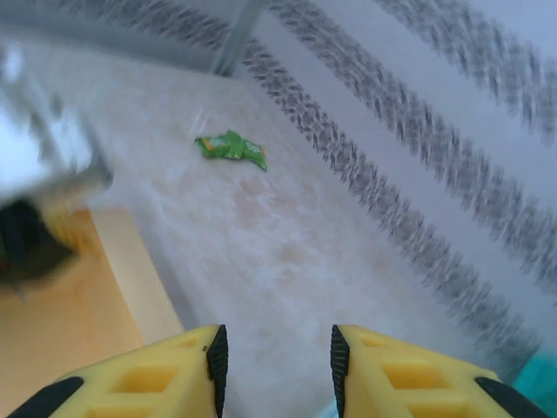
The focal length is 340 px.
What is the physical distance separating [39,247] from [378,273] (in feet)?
1.633

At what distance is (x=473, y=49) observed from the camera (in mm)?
495

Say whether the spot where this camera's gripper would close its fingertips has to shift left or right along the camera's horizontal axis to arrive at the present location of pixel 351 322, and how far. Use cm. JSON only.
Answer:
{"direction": "right", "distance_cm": 9.9}

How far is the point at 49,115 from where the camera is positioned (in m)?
0.172

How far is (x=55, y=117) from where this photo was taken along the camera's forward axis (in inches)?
6.83

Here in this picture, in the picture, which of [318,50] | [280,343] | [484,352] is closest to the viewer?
[280,343]

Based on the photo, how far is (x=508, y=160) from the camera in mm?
483

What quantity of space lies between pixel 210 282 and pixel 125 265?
0.548 ft

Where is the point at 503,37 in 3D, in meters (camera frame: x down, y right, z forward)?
(-0.243, 0.312, 0.469)

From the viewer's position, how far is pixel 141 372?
71 millimetres

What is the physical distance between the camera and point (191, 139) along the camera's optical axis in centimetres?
56.6

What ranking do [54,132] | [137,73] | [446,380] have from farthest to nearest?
[137,73] > [54,132] > [446,380]

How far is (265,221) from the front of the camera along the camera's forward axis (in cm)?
52.2

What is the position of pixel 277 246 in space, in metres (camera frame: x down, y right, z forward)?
(0.049, -0.002, 0.497)

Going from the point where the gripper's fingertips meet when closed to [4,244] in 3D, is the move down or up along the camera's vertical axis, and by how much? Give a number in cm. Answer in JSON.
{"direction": "up", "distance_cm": 1.9}

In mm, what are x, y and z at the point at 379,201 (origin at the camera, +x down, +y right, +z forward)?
(-20, 183, 623)

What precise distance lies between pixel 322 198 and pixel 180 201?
293 millimetres

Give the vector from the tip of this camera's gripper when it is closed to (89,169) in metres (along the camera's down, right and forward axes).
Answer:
(-0.058, -0.101, 0.086)

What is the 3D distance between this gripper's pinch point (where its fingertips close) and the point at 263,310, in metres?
0.324

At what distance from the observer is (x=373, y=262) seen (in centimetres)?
59.7

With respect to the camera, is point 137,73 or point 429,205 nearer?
point 429,205

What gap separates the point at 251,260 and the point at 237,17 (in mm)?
589

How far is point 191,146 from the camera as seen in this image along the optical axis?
0.554m

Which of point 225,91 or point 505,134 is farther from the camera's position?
point 225,91

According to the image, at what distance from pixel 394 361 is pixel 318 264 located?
0.451 meters

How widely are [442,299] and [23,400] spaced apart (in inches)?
21.95
